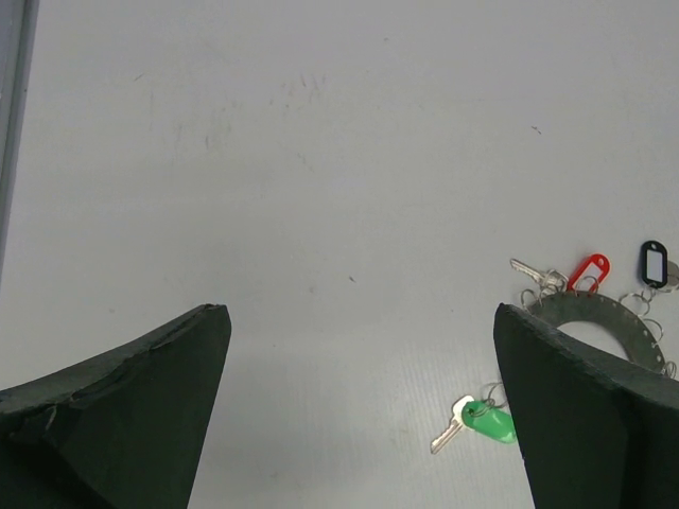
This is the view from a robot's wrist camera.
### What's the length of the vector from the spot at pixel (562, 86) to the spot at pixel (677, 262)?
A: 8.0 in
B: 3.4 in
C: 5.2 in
A

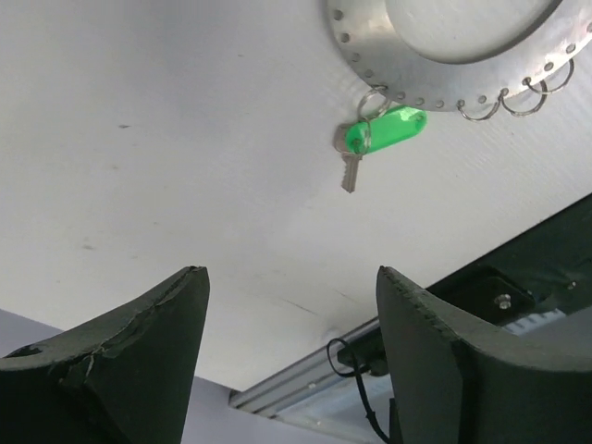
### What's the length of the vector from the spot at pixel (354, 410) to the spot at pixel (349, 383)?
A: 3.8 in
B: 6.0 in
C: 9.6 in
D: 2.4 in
A

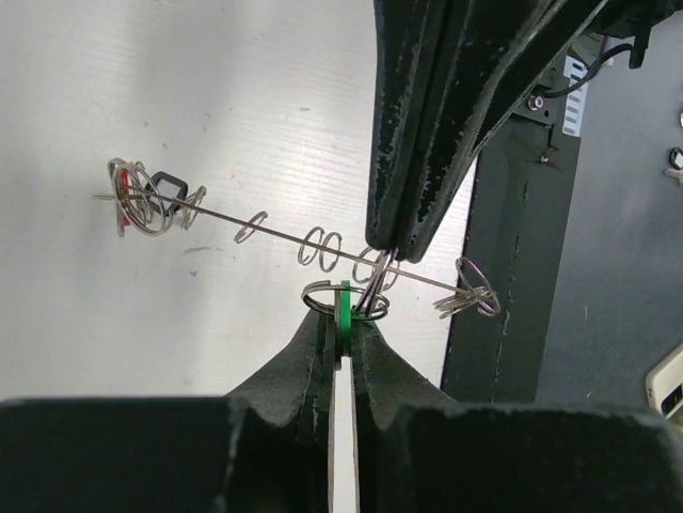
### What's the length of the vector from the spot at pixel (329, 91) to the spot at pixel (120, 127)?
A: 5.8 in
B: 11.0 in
A

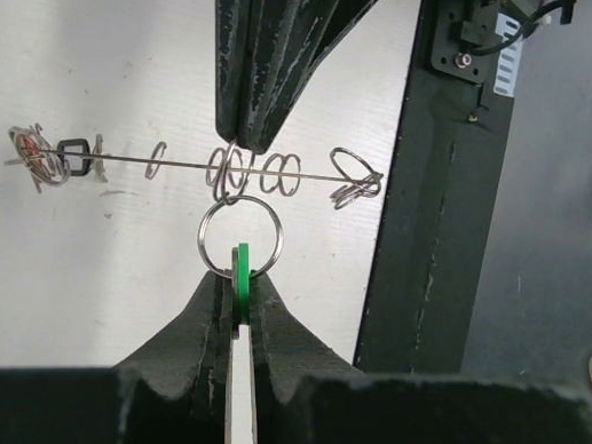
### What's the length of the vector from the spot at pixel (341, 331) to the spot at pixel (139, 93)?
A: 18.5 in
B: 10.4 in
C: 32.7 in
B

